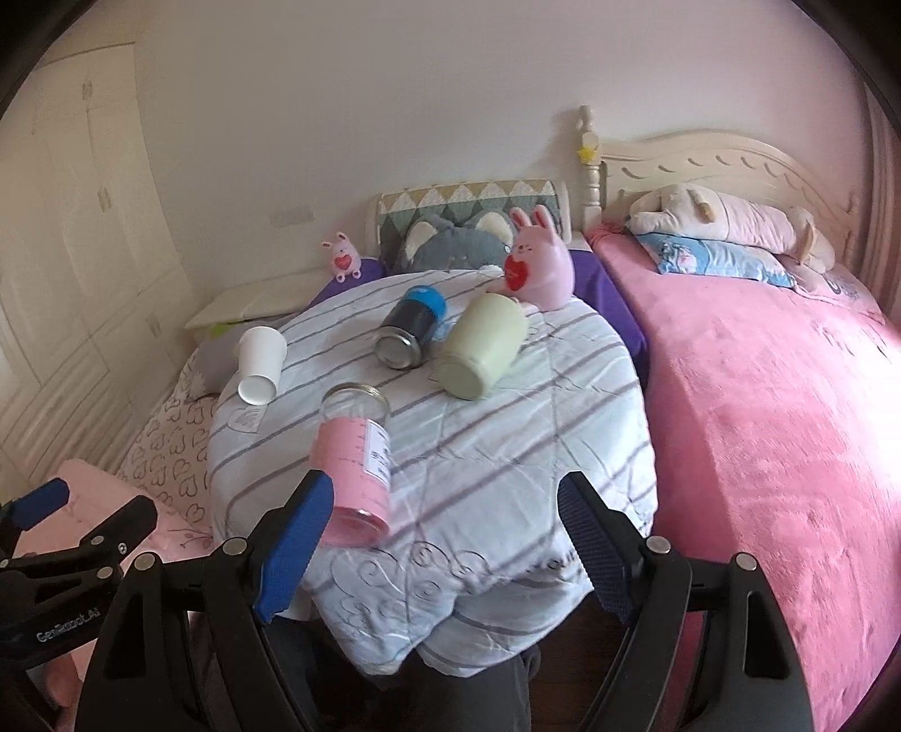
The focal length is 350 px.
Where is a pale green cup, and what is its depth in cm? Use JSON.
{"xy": [483, 344], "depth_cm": 33.5}
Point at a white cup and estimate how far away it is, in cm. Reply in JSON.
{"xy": [261, 347], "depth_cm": 40.7}
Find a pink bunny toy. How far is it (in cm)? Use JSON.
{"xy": [539, 275], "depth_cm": 44.2}
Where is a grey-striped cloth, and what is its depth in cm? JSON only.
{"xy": [477, 572], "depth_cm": 23.3}
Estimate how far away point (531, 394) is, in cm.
34.9
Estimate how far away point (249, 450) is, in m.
0.342
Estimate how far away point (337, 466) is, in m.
0.236
